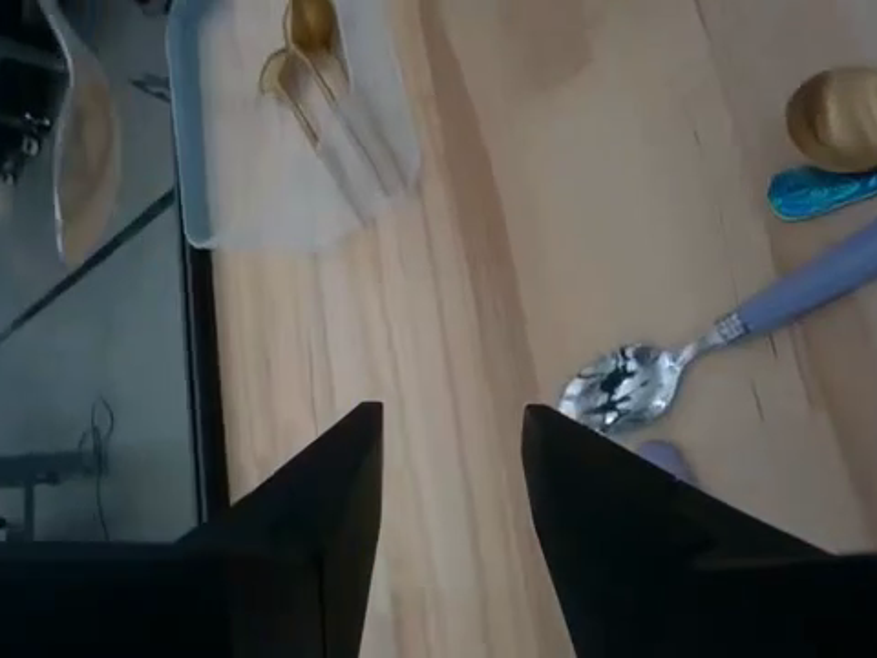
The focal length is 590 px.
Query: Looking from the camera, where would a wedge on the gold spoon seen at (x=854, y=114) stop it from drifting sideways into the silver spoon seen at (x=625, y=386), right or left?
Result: left
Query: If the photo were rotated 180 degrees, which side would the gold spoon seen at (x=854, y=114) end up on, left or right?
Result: left
